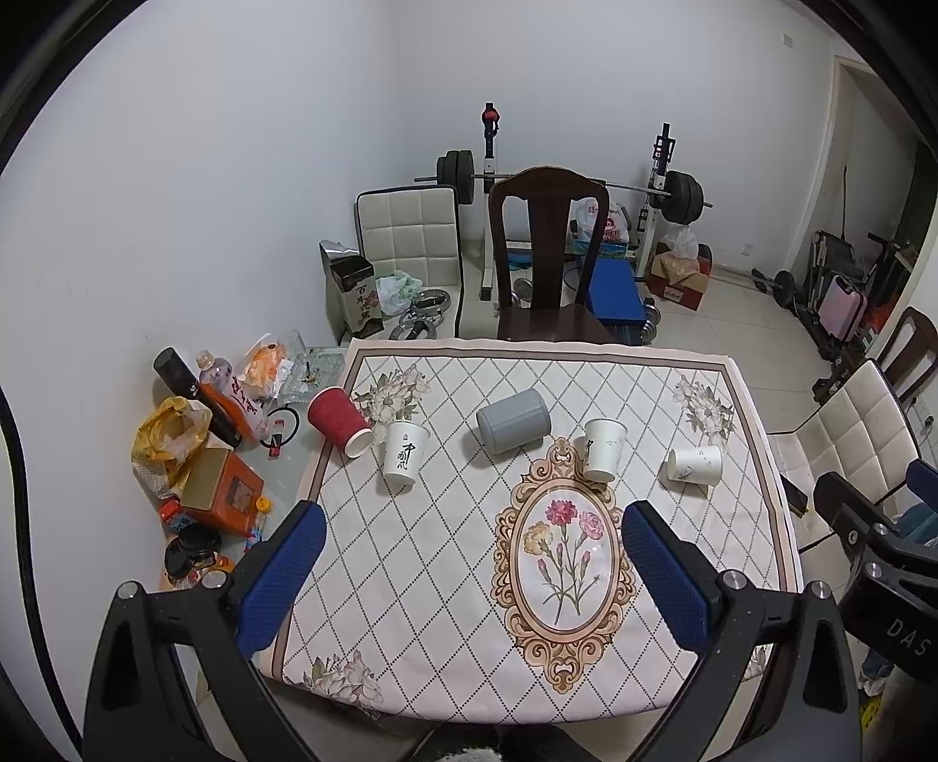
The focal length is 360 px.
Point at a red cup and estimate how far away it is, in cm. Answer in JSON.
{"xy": [338, 421], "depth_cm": 57.0}
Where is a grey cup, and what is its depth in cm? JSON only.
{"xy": [513, 421], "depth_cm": 54.7}
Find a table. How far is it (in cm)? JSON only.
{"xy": [755, 411], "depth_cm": 61.0}
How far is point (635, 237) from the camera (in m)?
1.968
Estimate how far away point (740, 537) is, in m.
0.455
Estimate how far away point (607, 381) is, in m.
0.680
